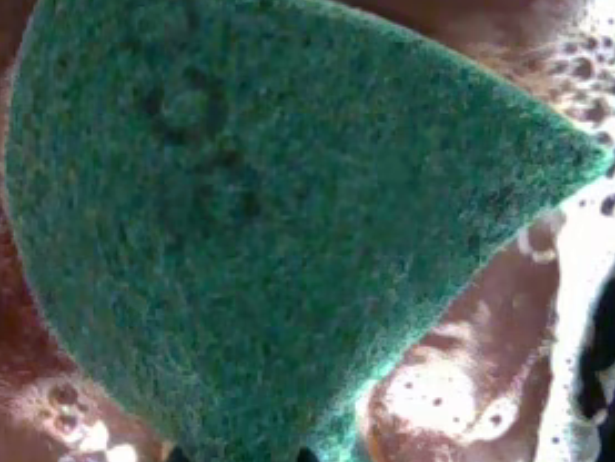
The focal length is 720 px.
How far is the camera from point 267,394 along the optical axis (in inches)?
3.19

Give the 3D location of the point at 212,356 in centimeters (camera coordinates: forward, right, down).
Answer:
(8.0, -1.1, 1.4)

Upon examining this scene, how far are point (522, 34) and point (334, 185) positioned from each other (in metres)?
0.04

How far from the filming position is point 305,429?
0.271 ft

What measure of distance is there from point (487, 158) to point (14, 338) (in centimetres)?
6.5

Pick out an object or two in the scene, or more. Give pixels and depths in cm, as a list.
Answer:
- green sponge (258, 207): 7.8 cm

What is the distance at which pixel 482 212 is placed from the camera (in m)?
0.08

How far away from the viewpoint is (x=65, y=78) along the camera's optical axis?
79 millimetres

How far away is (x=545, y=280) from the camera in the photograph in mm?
109

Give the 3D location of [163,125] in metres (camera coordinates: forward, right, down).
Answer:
(0.077, -0.016, -0.011)

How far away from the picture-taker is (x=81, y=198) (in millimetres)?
81

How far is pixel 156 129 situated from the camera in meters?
0.08

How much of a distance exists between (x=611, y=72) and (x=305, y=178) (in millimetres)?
51

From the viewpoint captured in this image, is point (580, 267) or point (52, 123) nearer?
point (52, 123)

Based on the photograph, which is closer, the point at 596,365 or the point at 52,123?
the point at 52,123

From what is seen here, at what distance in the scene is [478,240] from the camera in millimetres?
84
